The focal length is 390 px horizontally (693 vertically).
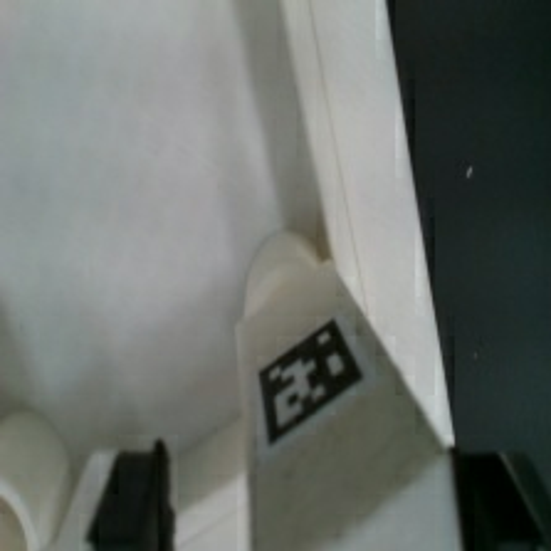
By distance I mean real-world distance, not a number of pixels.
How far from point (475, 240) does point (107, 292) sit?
0.466 feet

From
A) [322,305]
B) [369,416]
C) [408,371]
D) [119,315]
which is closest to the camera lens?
[369,416]

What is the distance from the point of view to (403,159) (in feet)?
0.383

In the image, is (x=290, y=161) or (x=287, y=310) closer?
(x=287, y=310)

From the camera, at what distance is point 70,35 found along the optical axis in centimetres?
13.3

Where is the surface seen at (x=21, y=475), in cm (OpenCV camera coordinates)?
(-9.2, 4.1, 14.2)

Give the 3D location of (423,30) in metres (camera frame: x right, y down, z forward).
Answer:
(0.053, -0.049, 0.138)

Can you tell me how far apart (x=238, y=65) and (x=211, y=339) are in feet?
0.193

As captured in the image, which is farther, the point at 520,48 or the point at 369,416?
the point at 520,48

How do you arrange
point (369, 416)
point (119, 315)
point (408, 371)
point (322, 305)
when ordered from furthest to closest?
1. point (119, 315)
2. point (408, 371)
3. point (322, 305)
4. point (369, 416)

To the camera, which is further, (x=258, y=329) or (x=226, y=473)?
(x=226, y=473)

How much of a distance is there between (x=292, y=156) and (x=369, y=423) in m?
0.078

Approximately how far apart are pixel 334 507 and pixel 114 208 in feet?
0.356

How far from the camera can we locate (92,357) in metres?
0.153

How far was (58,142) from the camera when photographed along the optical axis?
0.456ft

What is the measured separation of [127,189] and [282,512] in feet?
0.326

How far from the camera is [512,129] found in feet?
0.478

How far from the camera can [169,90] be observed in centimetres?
13.7

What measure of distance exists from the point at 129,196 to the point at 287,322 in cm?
7.0

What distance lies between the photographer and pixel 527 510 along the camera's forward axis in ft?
0.225

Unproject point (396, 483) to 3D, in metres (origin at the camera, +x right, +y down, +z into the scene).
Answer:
(0.020, 0.020, 0.066)

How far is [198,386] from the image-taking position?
15.6cm

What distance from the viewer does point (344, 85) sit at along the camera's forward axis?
113mm
